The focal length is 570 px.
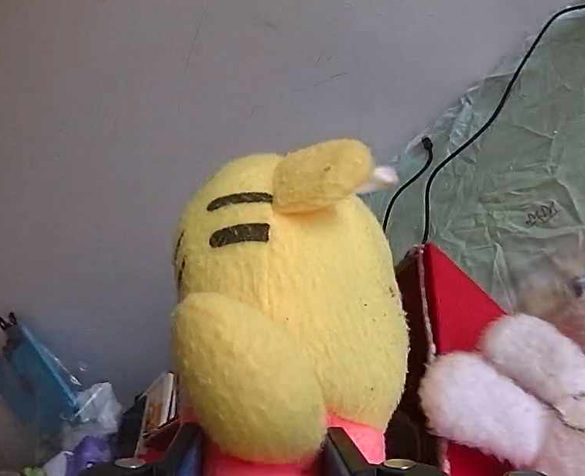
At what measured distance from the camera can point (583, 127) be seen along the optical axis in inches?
17.33

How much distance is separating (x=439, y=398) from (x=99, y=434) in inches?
35.23

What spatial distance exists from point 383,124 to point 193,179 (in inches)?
10.28

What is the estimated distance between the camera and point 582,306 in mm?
253

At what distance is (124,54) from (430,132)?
37.7cm

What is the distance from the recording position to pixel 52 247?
86.9 cm

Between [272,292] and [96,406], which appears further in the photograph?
[96,406]

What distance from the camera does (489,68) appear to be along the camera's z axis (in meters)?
0.624

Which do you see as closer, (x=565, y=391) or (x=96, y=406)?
(x=565, y=391)

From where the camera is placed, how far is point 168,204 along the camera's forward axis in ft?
2.611

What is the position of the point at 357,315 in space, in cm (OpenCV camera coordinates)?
(1.6, 1.8, 13.8)

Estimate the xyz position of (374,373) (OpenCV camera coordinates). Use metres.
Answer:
(0.020, 0.033, 0.138)

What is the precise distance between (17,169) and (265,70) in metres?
0.401

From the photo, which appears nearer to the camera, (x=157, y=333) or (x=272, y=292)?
(x=272, y=292)

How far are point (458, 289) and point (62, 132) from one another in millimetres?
626

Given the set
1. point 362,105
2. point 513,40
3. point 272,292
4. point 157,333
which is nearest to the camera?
point 272,292

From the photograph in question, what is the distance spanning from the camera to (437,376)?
19.5 cm

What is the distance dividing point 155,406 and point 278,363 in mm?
706

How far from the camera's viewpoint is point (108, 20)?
63.5 centimetres

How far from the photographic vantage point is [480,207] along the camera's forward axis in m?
0.501

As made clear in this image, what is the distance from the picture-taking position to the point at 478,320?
0.285m

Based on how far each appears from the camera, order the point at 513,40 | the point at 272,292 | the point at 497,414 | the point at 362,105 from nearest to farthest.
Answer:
the point at 272,292 < the point at 497,414 < the point at 513,40 < the point at 362,105

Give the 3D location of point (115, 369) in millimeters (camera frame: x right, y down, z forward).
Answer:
(-333, 245, 1036)
